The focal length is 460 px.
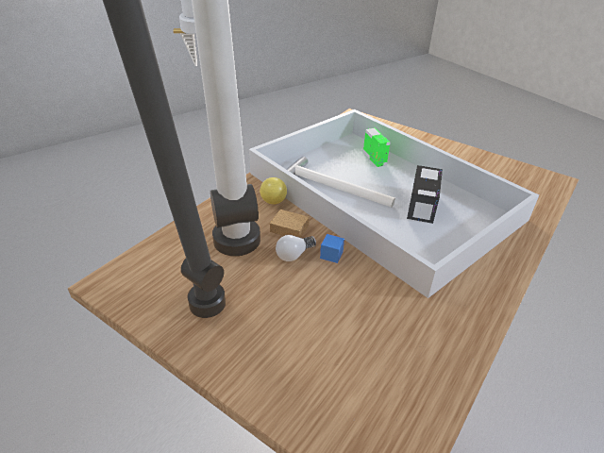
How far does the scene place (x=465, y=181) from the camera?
3.986ft

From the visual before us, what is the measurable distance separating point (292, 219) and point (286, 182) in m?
0.124

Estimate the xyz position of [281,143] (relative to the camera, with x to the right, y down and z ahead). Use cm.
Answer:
(-5.6, -22.8, 128.3)

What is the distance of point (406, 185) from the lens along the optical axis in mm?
1239

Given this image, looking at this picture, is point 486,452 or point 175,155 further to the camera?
point 486,452

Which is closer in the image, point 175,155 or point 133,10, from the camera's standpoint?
point 133,10

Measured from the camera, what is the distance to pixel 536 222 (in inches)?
44.43

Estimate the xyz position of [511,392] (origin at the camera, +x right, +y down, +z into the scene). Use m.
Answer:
(0.822, 0.648, 1.819)

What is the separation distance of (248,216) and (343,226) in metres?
0.219

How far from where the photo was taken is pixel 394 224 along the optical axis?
1106 millimetres

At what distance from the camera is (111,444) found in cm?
162.5

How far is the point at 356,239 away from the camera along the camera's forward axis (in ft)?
3.371

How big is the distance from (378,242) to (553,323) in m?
1.542

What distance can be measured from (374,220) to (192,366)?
548 millimetres

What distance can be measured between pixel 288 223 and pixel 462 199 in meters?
0.467

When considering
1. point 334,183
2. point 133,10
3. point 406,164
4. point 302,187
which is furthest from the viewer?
point 406,164

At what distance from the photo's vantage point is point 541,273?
2.352 meters

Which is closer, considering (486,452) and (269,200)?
(269,200)

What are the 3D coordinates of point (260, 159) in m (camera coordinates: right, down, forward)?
(-0.109, -0.175, 1.206)

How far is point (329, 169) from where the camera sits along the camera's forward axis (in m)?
1.295

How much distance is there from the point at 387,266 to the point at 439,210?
10.37 inches

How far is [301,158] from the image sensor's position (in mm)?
1288

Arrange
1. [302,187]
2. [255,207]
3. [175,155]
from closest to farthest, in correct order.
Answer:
1. [175,155]
2. [255,207]
3. [302,187]
